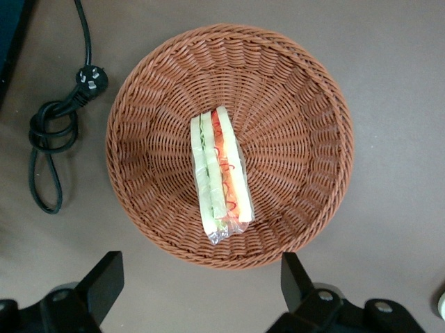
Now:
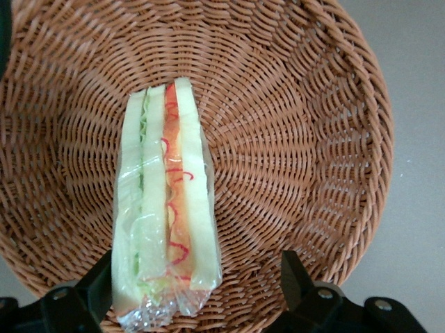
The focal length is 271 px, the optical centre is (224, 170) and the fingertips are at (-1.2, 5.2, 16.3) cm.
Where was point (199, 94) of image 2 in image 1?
[231, 113]
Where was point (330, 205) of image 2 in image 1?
[321, 172]
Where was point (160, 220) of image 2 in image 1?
[221, 191]
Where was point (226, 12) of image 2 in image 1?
[242, 60]
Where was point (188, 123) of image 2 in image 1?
[228, 136]
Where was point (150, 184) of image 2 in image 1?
[213, 174]
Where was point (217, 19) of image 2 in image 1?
[237, 64]
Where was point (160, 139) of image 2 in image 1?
[213, 148]
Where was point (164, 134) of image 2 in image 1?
[215, 144]
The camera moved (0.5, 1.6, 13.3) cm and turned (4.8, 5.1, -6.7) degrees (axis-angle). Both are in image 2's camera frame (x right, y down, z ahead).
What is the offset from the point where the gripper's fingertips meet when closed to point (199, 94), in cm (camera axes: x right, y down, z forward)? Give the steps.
In image 1: (231, 113)
Lens distortion: small
Corrected for the turn = (231, 113) rotated by (-4.8, -5.1, 6.7) degrees = (212, 136)
Parallax in y = 136 - 94 = 42 px
Pixels from centre = 136 - 170 = -34 px
Depth = (focal length × move down - pixels from centre × move ahead) / parallax = (271 × 1.6 - (-34) × 13.3) / 42 = (433.6 - (-452.2)) / 42 = 885.8 / 42 = 21.1 cm
Right of the camera = (x - centre x) × depth / focal length = (199 - 224) × 21.1 / 271 = -1.9 cm
Down from the camera = (y - centre y) × depth / focal length = (94 - 170) × 21.1 / 271 = -5.9 cm
Offset = (right, down, depth) - fingertips = (-1.9, -5.9, 21.1) - (-1.2, 5.2, 16.3) = (-0.7, -11.1, 4.8) cm
Is that point where the fingertips would close? no
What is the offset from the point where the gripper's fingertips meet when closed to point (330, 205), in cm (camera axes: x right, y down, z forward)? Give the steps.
In image 1: (321, 172)
Lens distortion: small
Corrected for the turn = (321, 172) rotated by (-4.8, -5.1, 6.7) degrees = (293, 204)
Parallax in x = 293 - 330 = -37 px
Pixels from centre = 293 - 224 = 69 px
Depth = (focal length × move right - pixels from centre × move ahead) / parallax = (271 × 0.5 - 69 × 13.3) / (-37) = (135.5 - 917.7) / (-37) = -782.2 / (-37) = 21.1 cm
Right of the camera = (x - centre x) × depth / focal length = (330 - 224) × 21.1 / 271 = 8.3 cm
Down from the camera = (y - centre y) × depth / focal length = (205 - 170) × 21.1 / 271 = 2.7 cm
Offset = (right, down, depth) - fingertips = (8.3, 2.7, 21.1) - (-1.2, 5.2, 16.3) = (9.5, -2.5, 4.8) cm
Is that point where the fingertips would close? no
